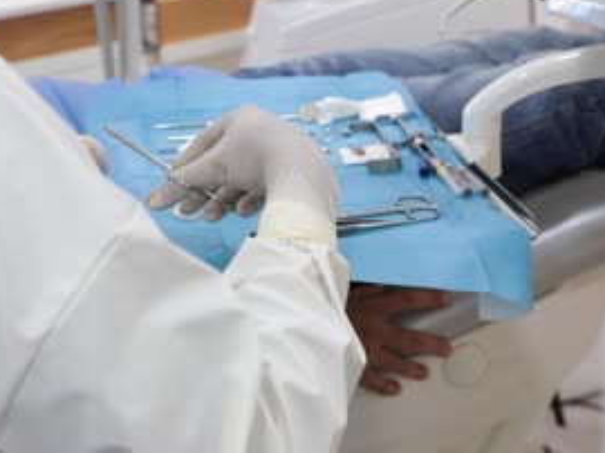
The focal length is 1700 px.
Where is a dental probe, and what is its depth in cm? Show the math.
Pixel: (166, 169)
Edges: (104, 126), (234, 211)
Span in the image = sqrt((234 - 104)^2 + (211 - 126)^2) = 155 px
True span: about 16.6 cm
Distance from the camera = focal length * true span / span in the image = 1700 * 16.6 / 155 = 182.1 cm
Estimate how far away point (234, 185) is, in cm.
176.8
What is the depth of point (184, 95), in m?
2.07
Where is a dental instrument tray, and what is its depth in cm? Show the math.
Pixel: (370, 205)
Edges: (88, 102), (527, 259)
Span in the image = sqrt((527 - 88)^2 + (259 - 102)^2) = 466 px
True span: about 47.9 cm
Distance from the camera = focal length * true span / span in the image = 1700 * 47.9 / 466 = 174.7 cm
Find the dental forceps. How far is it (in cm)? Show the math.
Pixel: (391, 216)
Edges: (337, 227), (435, 205)
Span in the image = sqrt((435 - 337)^2 + (227 - 205)^2) = 100 px
True span: about 10.4 cm
Distance from the camera = focal length * true span / span in the image = 1700 * 10.4 / 100 = 176.8 cm
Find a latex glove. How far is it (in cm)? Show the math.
Pixel: (258, 178)
Edges: (180, 158), (337, 198)
Span in the image = sqrt((337 - 180)^2 + (198 - 158)^2) = 162 px
True span: about 16.3 cm
Distance from the camera = focal length * true span / span in the image = 1700 * 16.3 / 162 = 171.0 cm
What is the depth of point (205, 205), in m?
1.80
